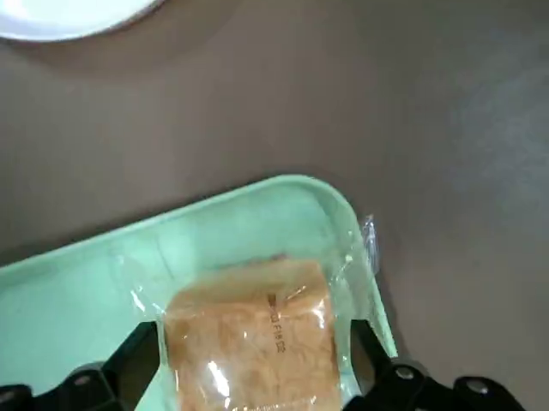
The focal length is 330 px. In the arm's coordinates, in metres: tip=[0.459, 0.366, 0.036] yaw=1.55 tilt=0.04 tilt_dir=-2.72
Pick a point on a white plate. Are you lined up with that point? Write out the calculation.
White plate: at (69, 17)
Going straight down, the gripper lands at: (257, 323)
Gap right in the image ≈ -0.092 m
Gap up in the image ≈ 0.147 m
Image right, in the arm's axes = (cos(yaw), sin(yaw)) = (cos(1.55), sin(1.55)) = (0.021, 1.000)
Image up, in the arm's axes = (-sin(yaw), cos(yaw)) = (-1.000, 0.021)
Move = gap right · image right + gap up · image up = -0.092 · (0.021, 1.000) + 0.147 · (-1.000, 0.021) = (-0.149, -0.089) m
New position = tip + move = (0.459, 0.366) + (-0.149, -0.089) = (0.310, 0.277) m
Distance to move = √((-0.149)² + (-0.089)²) = 0.174 m
Lined up (within 0.02 m)? 0.174 ≥ 0.02, so no
